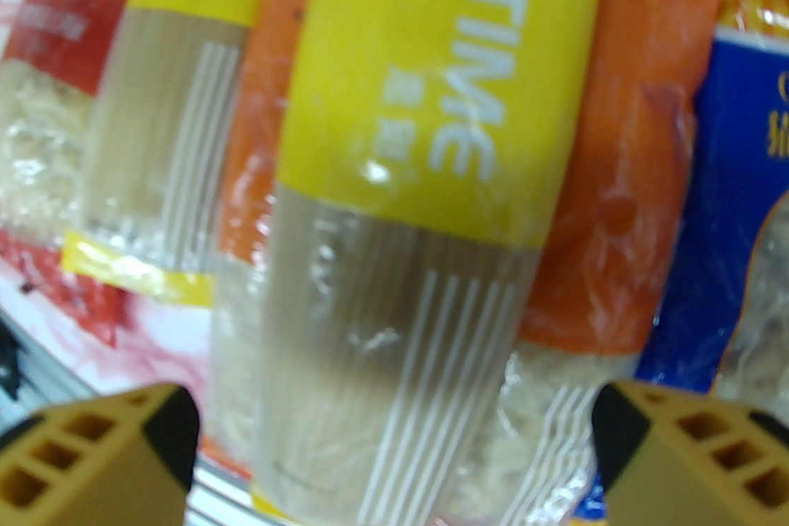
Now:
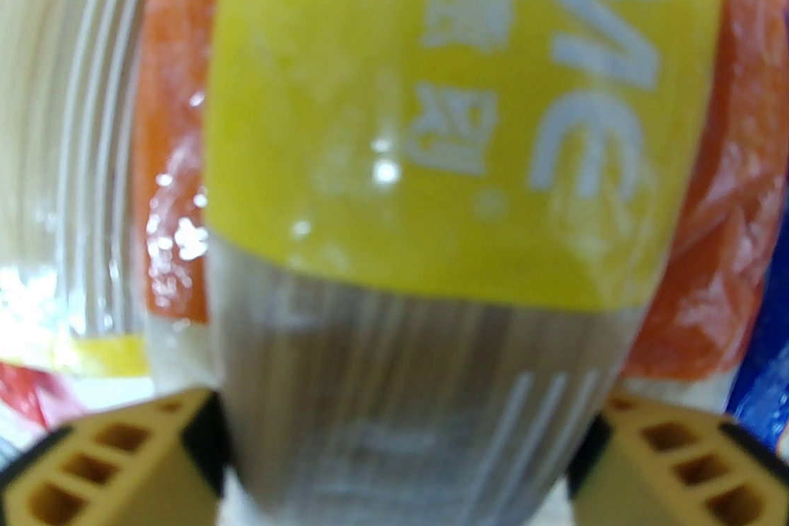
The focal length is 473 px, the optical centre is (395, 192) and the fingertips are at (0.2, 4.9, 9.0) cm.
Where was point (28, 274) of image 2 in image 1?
[140, 223]
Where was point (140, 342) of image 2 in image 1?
[210, 279]
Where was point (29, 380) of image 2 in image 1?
[112, 308]
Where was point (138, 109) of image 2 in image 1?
[232, 129]
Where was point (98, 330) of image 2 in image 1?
[182, 267]
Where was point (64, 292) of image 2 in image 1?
[164, 237]
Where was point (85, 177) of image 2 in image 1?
[192, 165]
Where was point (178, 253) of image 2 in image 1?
[246, 219]
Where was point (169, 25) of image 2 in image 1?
[255, 82]
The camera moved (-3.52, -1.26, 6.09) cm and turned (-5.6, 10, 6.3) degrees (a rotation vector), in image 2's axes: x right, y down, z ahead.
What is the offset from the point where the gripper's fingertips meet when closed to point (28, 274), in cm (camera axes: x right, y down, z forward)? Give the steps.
Same point in image 1: (140, 223)
Lens distortion: too large to triangulate
Depth by eye ≈ 9.7 cm
Right of the camera ≈ -10.2 cm
Down from the camera ≈ 2.3 cm
From the fingertips = (right, down, depth) - fingertips = (-10.2, 2.3, 9.7) - (0.2, 4.9, 9.0) = (-10.4, -2.6, 0.7) cm
Between the fingers? no
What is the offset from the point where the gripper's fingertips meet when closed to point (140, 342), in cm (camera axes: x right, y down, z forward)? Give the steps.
Same point in image 1: (210, 279)
Lens distortion: too large to triangulate
Depth by eye ≈ 11.4 cm
Right of the camera ≈ -7.3 cm
Down from the camera ≈ 4.3 cm
From the fingertips = (right, down, depth) - fingertips = (-7.3, 4.3, 11.4) - (0.2, 4.9, 9.0) = (-7.5, -0.6, 2.4) cm
Between the fingers? no
